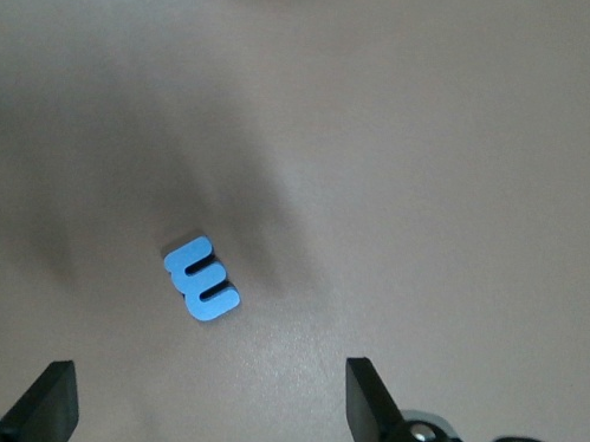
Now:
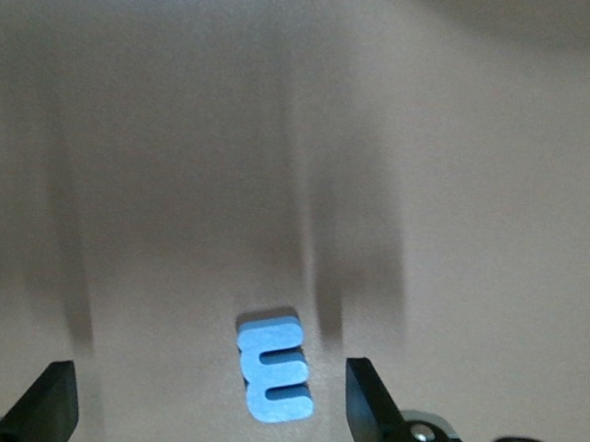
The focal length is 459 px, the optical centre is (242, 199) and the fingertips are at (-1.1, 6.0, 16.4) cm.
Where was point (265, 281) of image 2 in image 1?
[172, 216]
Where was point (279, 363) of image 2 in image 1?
[201, 272]
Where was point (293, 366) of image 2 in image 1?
[213, 270]
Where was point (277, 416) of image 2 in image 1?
[215, 312]
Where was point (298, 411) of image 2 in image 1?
[229, 303]
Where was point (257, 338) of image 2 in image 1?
[179, 259]
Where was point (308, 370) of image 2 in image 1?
[224, 268]
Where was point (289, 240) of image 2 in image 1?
[179, 180]
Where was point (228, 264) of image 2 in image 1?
[140, 212]
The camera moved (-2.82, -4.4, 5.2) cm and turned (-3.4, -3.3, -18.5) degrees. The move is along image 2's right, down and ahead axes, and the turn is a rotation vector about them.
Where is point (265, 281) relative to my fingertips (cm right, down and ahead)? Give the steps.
Match in image 1: (172, 216)
Lens distortion: small
Corrected for the turn = (172, 216) rotated by (3.4, 3.3, 18.5) degrees = (201, 170)
Shift in y = 170 - 281 = -111 px
Pixels from centre = 170 - 199 = -29 px
Depth = (focal length * move down - pixels from centre * move ahead) / shift = (459 * (-4.4) - (-29) * 5.2) / (-111) = (-2019.6 - (-150.8)) / (-111) = -1868.8 / (-111) = 16.8 cm
Right of the camera = (x - centre x) * depth / focal length = (265 - 242) * 16.8 / 459 = 0.8 cm
Down from the camera = (y - centre y) * depth / focal length = (281 - 199) * 16.8 / 459 = 3.0 cm
From the fingertips = (right, down, depth) - fingertips = (0.8, 3.0, 16.8) - (-1.1, 6.0, 16.4) = (1.9, -3.0, 0.4) cm
Between the fingers? no
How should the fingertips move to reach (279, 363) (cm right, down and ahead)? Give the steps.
Match in image 1: (201, 272)
Lens distortion: small
Corrected for the turn = (201, 272) rotated by (3.4, 3.3, 18.5) degrees = (211, 232)
Shift in y = 232 - 363 = -131 px
Pixels from centre = 232 - 199 = 33 px
Depth = (focal length * move down - pixels from centre * move ahead) / shift = (459 * (-4.4) - 33 * 5.2) / (-131) = (-2019.6 - 171.6) / (-131) = -2191.2 / (-131) = 16.7 cm
Right of the camera = (x - centre x) * depth / focal length = (279 - 242) * 16.7 / 459 = 1.3 cm
Down from the camera = (y - centre y) * depth / focal length = (363 - 199) * 16.7 / 459 = 6.0 cm
From the fingertips = (right, down, depth) - fingertips = (1.3, 6.0, 16.7) - (-1.1, 6.0, 16.4) = (2.4, 0.0, 0.3) cm
Between the fingers? maybe
